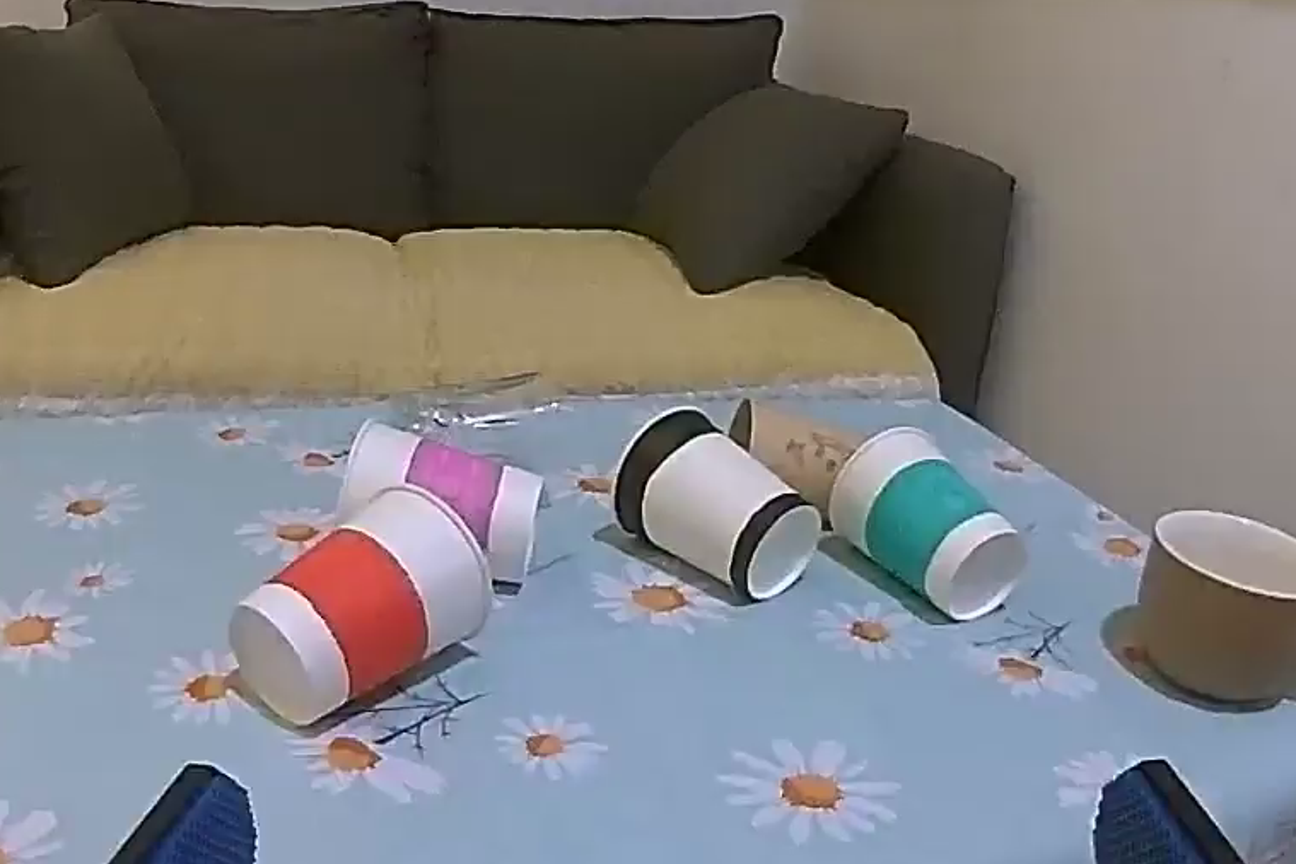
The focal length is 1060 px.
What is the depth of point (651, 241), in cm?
143.9
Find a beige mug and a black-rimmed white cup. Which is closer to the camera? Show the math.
Beige mug: pixel (1237, 605), depth ≈ 44.0 cm
Black-rimmed white cup: pixel (716, 506), depth ≈ 52.2 cm
Compare the depths: 44.0 < 52.2
Answer: beige mug
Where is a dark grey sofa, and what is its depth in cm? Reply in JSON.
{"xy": [422, 178], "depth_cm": 148.3}
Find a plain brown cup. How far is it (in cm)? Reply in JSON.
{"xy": [801, 443], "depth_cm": 59.2}
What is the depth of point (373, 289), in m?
1.146
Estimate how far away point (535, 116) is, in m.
1.480
